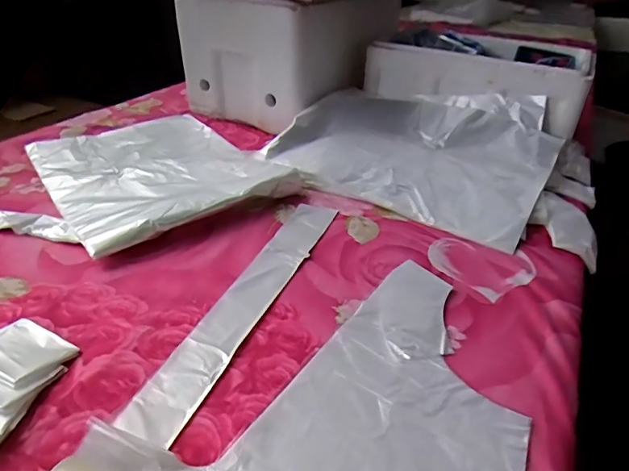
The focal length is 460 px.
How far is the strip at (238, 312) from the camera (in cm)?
51.8
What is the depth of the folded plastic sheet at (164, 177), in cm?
71.8
